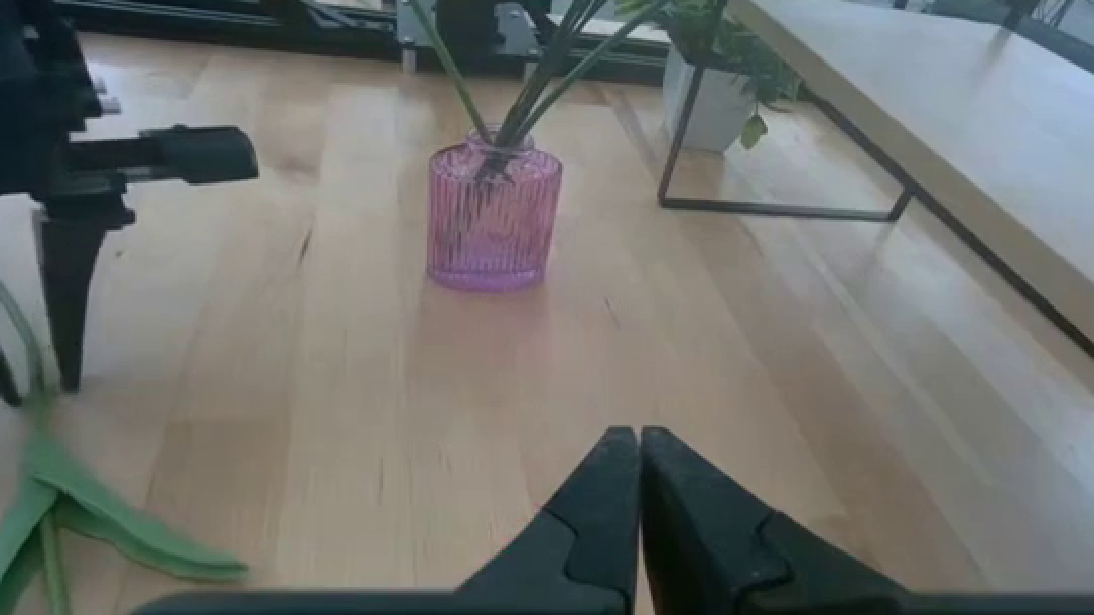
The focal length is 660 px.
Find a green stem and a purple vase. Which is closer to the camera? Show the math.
Green stem: pixel (55, 575), depth ≈ 20.8 cm
Purple vase: pixel (494, 184), depth ≈ 30.0 cm
Comparison: 20.8 < 30.0
Answer: green stem
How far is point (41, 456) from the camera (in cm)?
23.7
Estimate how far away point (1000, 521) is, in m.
0.302
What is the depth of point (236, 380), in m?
0.281
